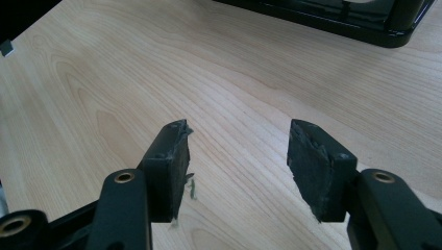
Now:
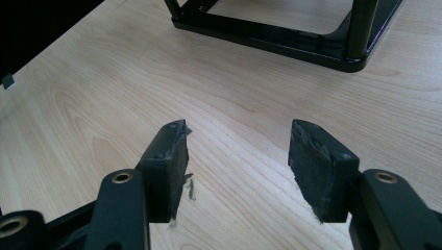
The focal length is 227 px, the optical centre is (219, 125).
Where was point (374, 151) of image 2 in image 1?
[417, 138]
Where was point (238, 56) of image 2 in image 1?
[258, 27]
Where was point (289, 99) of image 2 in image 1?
[317, 76]
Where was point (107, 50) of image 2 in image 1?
[112, 17]
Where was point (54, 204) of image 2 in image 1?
[56, 179]
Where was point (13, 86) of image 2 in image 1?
[11, 54]
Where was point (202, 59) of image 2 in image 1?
[218, 29]
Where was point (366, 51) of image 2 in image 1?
[414, 23]
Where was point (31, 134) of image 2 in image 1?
[31, 105]
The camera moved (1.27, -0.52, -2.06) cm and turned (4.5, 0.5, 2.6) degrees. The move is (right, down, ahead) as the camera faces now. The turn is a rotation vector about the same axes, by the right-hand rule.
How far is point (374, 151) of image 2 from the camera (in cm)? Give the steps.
In image 1: (417, 138)
Lens distortion: small
With the camera's turn undone = (417, 138) rotated by (-4.5, -0.5, -2.6) degrees = (416, 147)
Parallax in x = 416 - 374 = 42 px
Pixels from centre = 416 - 219 = 197 px
Depth = (focal length * move right - pixels from centre * move ahead) / parallax = (227 * 1.27 - 197 * (-2.06)) / 42 = (288.29 - (-405.82)) / 42 = 694.11 / 42 = 16.5 cm
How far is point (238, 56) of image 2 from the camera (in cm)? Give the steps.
In image 1: (258, 27)
Lens distortion: small
With the camera's turn undone = (258, 27) rotated by (-4.5, -0.5, -2.6) degrees = (251, 46)
Parallax in x = 251 - 238 = 13 px
Pixels from centre = 251 - 219 = 32 px
Depth = (focal length * move right - pixels from centre * move ahead) / parallax = (227 * 1.27 - 32 * (-2.06)) / 13 = (288.29 - (-65.92)) / 13 = 354.21 / 13 = 27.2 cm
